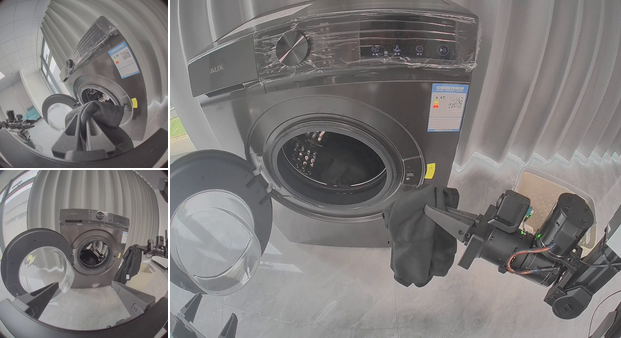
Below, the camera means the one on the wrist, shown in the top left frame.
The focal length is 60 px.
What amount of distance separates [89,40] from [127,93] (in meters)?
0.258

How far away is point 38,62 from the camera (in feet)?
8.558

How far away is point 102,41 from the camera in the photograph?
0.157 meters

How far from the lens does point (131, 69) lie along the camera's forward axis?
0.149 meters

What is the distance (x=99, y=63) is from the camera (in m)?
0.217

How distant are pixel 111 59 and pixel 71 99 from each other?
0.439 meters

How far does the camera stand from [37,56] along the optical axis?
7.245 ft

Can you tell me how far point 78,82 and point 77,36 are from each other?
691mm

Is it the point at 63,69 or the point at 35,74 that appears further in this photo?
the point at 35,74

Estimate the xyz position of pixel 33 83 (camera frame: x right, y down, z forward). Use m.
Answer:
(-3.231, -0.060, 2.889)

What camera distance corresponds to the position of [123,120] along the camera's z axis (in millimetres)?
265

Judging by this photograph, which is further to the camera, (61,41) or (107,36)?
(61,41)

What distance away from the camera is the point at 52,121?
46.5 centimetres

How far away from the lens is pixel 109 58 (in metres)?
0.182

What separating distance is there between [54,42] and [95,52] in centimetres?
122.6

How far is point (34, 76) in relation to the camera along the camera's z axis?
9.831ft

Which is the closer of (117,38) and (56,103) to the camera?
(117,38)

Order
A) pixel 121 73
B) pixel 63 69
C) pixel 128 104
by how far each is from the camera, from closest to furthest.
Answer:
pixel 121 73, pixel 128 104, pixel 63 69

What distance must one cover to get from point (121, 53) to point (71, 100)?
0.480m

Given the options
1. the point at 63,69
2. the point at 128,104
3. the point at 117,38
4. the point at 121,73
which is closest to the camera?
the point at 117,38

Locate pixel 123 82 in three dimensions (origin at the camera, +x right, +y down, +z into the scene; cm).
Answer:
(14.6, -0.6, 18.7)

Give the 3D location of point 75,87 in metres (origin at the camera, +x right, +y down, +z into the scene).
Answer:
(-0.065, 0.023, 0.445)

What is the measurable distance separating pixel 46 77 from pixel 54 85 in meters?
1.209
